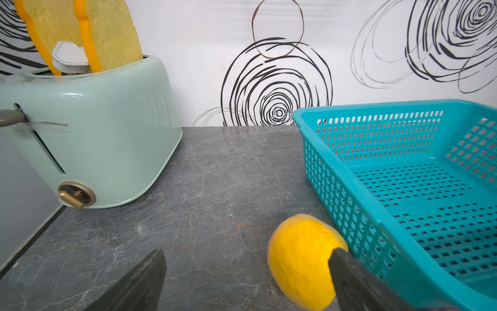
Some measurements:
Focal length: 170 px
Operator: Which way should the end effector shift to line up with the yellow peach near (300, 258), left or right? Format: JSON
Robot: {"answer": "right"}
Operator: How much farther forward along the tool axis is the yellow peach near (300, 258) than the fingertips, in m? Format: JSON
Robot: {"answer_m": 0.029}
